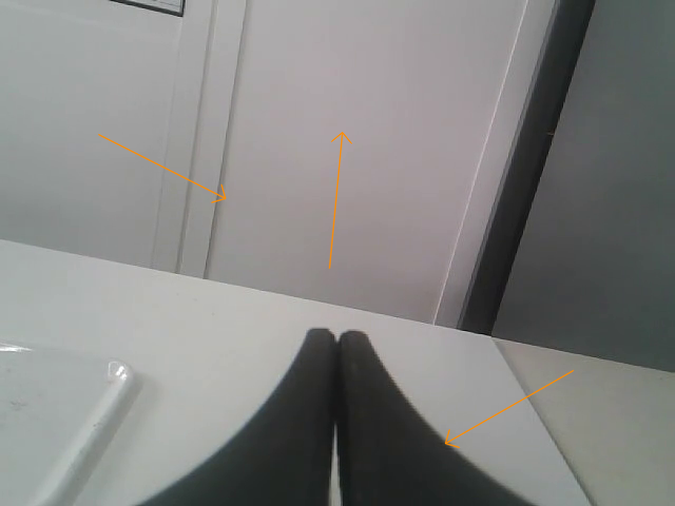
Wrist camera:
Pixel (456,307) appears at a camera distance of 42 inches.
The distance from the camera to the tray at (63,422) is 17 inches.
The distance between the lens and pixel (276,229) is 42 inches.
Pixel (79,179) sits 42 inches from the camera.
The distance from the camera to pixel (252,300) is 28 inches.
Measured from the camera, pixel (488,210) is 40 inches away.
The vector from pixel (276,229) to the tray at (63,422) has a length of 26 inches.
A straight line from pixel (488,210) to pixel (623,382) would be 16 inches long.
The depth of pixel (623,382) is 27 inches.
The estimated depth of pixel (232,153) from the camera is 41 inches.
